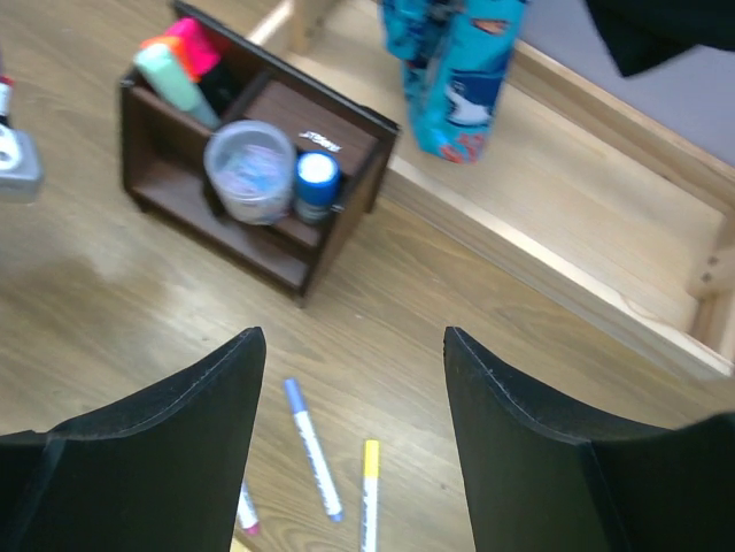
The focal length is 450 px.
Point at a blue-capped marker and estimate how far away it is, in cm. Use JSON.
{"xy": [330, 499], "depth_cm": 37.3}
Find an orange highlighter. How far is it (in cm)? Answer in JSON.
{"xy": [172, 43], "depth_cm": 31.7}
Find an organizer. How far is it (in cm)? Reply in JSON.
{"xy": [292, 252], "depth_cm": 39.1}
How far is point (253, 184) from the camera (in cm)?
32.2
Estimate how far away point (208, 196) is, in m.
0.356
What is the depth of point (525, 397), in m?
0.087
